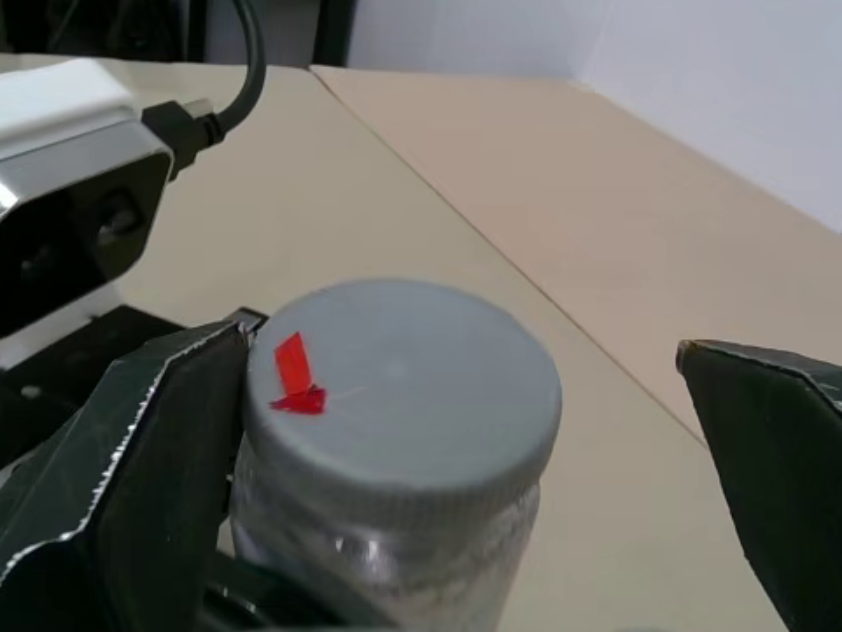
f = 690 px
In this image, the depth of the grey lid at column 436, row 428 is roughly 4 inches.
